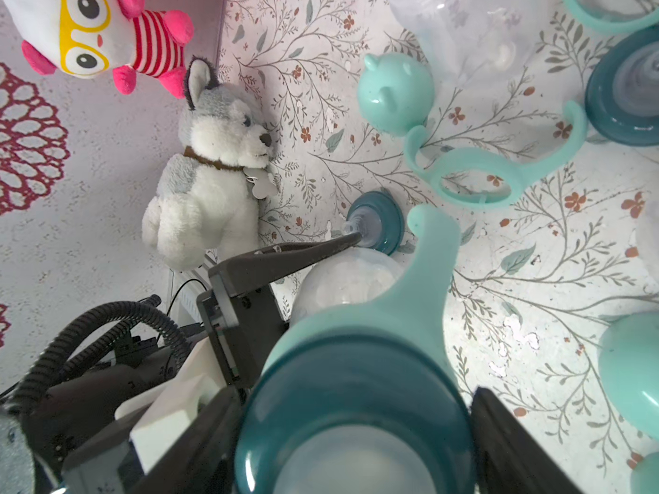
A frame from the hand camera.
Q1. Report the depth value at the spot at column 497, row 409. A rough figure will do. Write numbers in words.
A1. Eight centimetres.

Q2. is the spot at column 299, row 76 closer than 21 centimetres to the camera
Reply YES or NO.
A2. NO.

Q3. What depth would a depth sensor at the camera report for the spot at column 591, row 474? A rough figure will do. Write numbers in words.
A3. Twenty-three centimetres.

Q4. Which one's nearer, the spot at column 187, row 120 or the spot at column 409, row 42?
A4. The spot at column 409, row 42.

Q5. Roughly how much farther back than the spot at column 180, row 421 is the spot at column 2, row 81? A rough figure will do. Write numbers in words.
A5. Thirty-three centimetres.

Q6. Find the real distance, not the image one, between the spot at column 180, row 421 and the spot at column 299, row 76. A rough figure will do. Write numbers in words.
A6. Thirty-eight centimetres.

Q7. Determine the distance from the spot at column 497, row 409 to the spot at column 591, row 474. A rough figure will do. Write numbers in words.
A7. Twenty-five centimetres.

